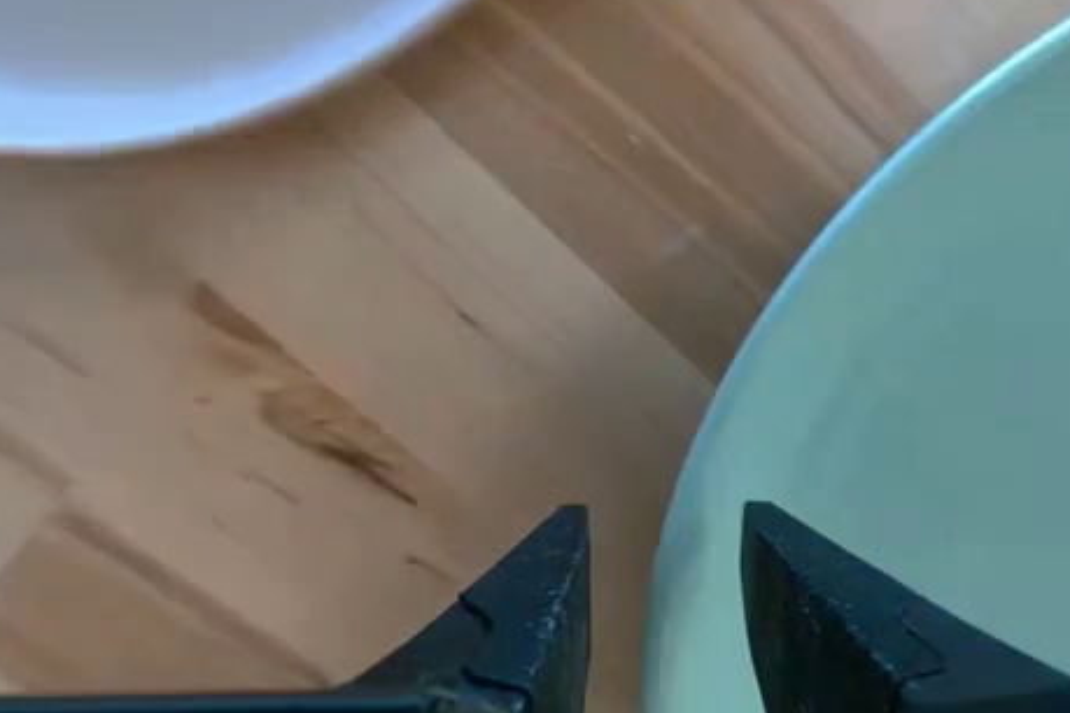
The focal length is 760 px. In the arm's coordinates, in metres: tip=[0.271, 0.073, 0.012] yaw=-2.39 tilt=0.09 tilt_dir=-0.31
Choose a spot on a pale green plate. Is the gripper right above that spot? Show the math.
Pale green plate: pixel (1052, 385)
Spot straight below the gripper: (668, 505)
Offset right in the image ≈ 0.065 m
Offset up in the image ≈ 0.016 m
Image right, in the arm's axes = (cos(yaw), sin(yaw)) = (cos(-2.39), sin(-2.39)) = (-0.731, -0.683)
Image up, in the arm's axes = (-sin(yaw), cos(yaw)) = (0.683, -0.731)
Move = offset right × image right + offset up × image up = 0.065 × (-0.731, -0.683) + 0.016 × (0.683, -0.731) = (-0.037, -0.056) m
New position = tip + move = (0.271, 0.073) + (-0.037, -0.056) = (0.234, 0.017) m
Length of the move = √((-0.037)² + (-0.056)²) = 0.067 m
Lined up (within 0.02 m)? 0.067 ≥ 0.02, so no
